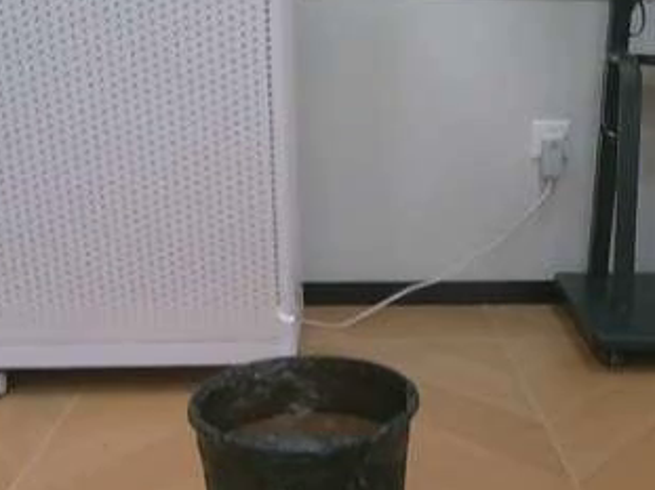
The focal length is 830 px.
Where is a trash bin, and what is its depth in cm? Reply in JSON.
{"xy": [304, 463], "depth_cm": 73.9}
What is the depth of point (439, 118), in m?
1.841
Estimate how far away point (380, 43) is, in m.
1.774
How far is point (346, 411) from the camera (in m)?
0.961
